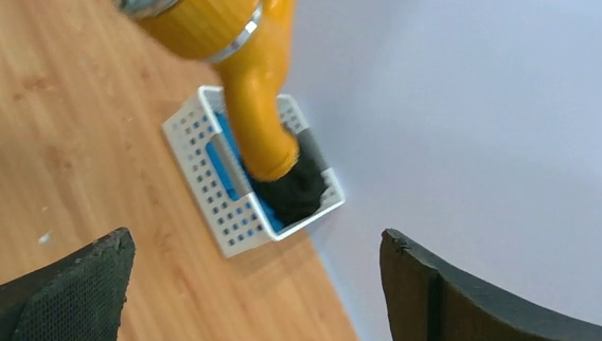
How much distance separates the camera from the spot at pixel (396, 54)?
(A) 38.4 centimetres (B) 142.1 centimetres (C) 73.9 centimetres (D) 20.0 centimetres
(C) 73.9 centimetres
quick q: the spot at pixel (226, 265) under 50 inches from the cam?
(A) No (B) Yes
(B) Yes
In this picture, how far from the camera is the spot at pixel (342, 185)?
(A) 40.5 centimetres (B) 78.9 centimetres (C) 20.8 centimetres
(B) 78.9 centimetres
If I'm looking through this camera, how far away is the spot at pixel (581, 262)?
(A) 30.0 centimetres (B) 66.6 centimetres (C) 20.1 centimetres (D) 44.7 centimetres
(B) 66.6 centimetres
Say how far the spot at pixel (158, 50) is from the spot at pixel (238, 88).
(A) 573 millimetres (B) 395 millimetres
(A) 573 millimetres
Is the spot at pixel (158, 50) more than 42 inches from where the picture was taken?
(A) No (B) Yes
(A) No
